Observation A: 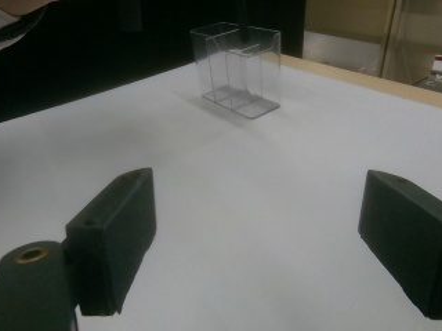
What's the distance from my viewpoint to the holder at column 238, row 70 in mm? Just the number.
386
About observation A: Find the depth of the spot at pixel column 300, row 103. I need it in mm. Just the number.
431
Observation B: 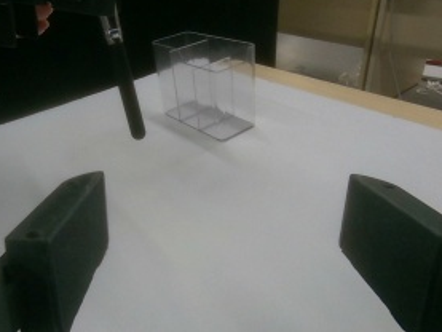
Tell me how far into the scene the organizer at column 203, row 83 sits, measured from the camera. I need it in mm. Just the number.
395
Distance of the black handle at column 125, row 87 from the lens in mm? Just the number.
253
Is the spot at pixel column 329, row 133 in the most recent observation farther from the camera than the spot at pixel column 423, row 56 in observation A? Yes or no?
No
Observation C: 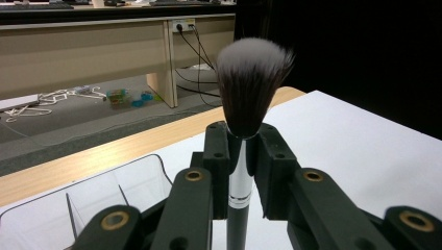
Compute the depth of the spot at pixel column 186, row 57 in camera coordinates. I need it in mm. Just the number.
1748
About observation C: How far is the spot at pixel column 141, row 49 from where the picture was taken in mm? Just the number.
1559
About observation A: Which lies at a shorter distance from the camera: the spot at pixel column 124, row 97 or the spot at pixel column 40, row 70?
spot at pixel column 124, row 97
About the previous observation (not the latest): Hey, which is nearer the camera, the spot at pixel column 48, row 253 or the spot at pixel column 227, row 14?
spot at pixel column 48, row 253
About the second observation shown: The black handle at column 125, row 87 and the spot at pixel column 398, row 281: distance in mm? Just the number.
223
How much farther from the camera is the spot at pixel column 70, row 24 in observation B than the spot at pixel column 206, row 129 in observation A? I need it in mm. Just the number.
534
